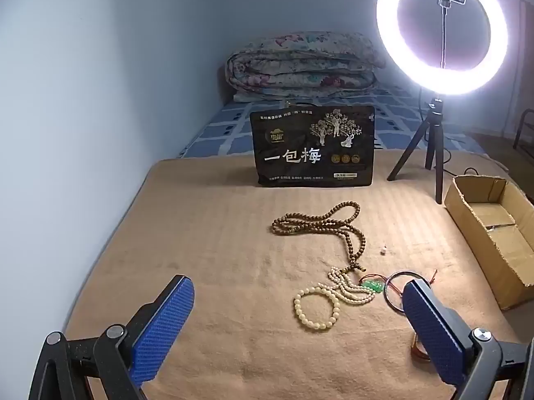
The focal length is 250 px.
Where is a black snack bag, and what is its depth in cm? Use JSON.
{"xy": [312, 146], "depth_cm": 47.8}
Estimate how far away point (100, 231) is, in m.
0.382
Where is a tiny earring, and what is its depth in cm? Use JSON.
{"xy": [383, 251], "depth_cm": 35.9}
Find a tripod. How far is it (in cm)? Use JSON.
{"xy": [442, 27], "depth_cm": 29.5}
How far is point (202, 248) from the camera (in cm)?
38.0
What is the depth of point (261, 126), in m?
0.454
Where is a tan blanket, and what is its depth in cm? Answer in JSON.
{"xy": [233, 358], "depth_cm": 24.3}
